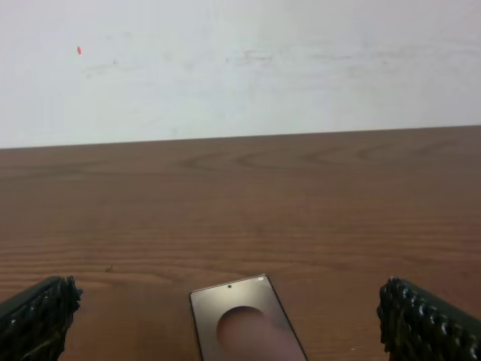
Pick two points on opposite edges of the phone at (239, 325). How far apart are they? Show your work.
Physical size ≈ 7.7 cm
Edges: (196, 335), (286, 316)
Size in pixels = √((286 − 196)² + (335 − 316)²) = 92 px
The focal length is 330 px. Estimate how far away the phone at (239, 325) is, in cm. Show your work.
Distance = focal length × physical size ÷ size in pixels = 330 × 7.7 ÷ 92 = 27.6 cm
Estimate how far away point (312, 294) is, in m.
0.302
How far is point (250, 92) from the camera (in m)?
0.583
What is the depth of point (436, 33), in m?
0.557
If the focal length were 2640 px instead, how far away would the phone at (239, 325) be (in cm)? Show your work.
Distance = focal length × physical size ÷ size in pixels = 2640 × 7.7 ÷ 92 = 221.0 cm
